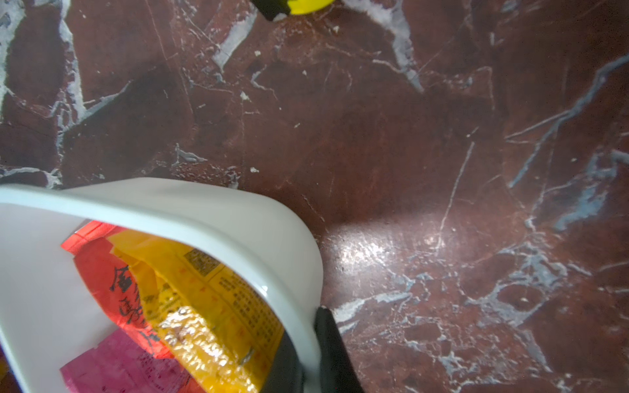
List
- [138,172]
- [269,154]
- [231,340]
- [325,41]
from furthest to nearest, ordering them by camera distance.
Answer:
[138,172]
[269,154]
[325,41]
[231,340]

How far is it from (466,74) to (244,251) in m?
0.12

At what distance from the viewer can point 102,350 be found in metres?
0.15

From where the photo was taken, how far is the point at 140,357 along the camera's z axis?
15.3 centimetres

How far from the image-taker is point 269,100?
0.409 ft

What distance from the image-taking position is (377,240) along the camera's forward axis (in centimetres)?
13.2

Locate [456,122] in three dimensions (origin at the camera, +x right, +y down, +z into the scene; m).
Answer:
(0.072, -0.033, 0.109)

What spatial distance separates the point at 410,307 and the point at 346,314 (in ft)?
0.14

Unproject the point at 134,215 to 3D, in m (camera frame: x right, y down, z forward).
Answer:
(-0.052, 0.006, 0.066)

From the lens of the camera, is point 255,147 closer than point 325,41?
No

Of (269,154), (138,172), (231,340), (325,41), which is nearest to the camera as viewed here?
(231,340)

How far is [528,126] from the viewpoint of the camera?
0.337 feet

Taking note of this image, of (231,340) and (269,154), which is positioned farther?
(269,154)

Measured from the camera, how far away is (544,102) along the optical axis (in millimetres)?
99

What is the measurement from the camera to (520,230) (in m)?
0.11

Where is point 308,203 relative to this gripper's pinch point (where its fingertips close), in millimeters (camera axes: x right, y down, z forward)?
(-1, -45, 40)

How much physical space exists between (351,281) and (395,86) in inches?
4.27

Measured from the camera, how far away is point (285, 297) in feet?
0.21

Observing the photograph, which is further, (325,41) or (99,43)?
(99,43)

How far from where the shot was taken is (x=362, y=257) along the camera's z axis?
0.449 feet

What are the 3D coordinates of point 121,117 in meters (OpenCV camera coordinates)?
(-0.126, -0.047, 0.149)

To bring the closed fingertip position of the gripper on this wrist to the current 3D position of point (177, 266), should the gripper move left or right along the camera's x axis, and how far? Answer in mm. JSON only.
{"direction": "left", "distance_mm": 51}

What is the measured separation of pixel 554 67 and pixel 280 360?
15.3cm

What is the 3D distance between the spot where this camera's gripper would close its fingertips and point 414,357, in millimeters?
101

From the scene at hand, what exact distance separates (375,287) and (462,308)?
51 mm

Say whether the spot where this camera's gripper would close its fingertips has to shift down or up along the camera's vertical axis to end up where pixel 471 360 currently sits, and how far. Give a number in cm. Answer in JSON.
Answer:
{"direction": "down", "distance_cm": 4.7}

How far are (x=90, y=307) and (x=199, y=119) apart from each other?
133 millimetres
